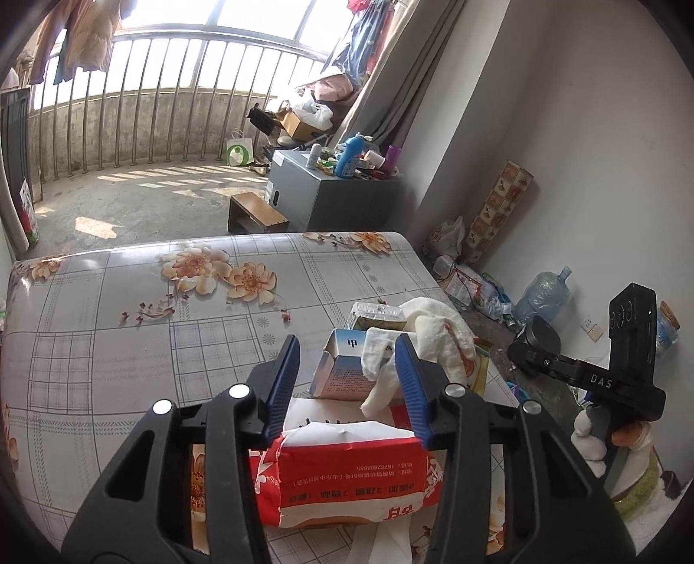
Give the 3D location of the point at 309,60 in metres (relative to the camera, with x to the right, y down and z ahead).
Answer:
(-0.326, -1.788, 1.660)

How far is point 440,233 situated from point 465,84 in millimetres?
899

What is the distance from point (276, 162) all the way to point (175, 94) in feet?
4.137

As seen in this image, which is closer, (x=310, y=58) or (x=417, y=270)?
(x=417, y=270)

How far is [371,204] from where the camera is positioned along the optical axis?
1.271m

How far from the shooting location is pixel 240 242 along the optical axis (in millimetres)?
376

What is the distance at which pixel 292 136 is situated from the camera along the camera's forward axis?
138.8cm

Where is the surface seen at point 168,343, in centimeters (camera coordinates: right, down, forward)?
(-18.7, 7.1, 22.4)

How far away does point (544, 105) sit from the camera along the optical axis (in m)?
1.113

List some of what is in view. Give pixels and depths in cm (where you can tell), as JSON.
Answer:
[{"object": "grey cabinet", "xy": [329, 195], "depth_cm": 102.7}, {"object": "floral table", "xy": [129, 346], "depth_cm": 19.9}, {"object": "water jug", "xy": [542, 295]}, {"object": "wooden stool", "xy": [255, 212], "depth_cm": 106.1}, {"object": "white glove", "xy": [433, 334], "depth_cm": 24.2}, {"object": "small blue-white box", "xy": [342, 369], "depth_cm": 22.2}]

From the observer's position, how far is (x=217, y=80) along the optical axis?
1413 millimetres

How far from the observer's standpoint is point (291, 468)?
13.6cm

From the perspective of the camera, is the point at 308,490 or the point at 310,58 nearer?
the point at 308,490

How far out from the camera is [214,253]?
1.123 feet

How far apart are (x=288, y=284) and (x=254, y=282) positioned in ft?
0.153

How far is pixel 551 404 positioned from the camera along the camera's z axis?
959 mm

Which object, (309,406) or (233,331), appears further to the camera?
(233,331)

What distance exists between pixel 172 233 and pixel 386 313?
46.56 inches
